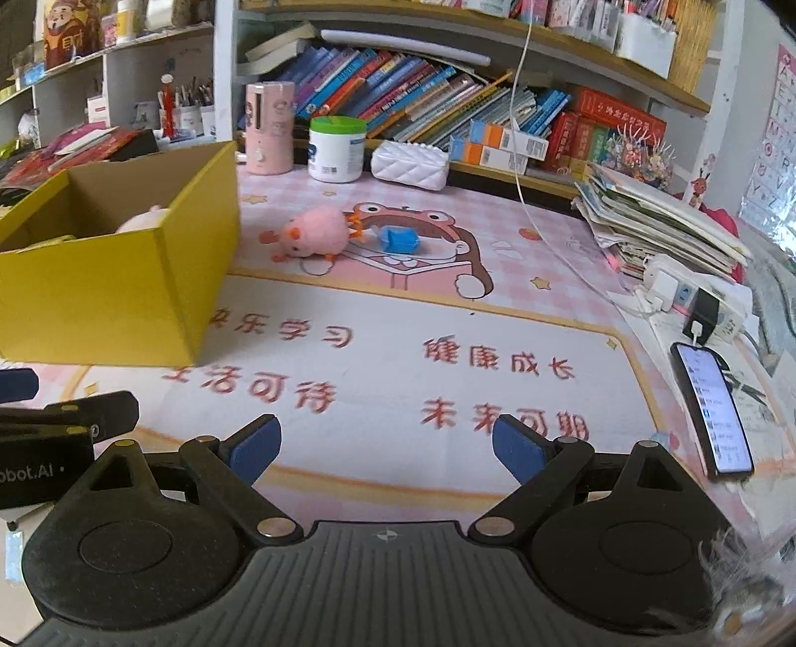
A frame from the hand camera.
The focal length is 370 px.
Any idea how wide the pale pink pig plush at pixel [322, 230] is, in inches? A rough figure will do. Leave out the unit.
2
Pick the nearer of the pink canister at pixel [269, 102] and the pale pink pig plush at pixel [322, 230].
pale pink pig plush
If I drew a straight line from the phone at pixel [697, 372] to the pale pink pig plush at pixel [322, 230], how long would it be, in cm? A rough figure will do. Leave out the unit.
42
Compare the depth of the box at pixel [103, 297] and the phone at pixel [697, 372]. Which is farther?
phone
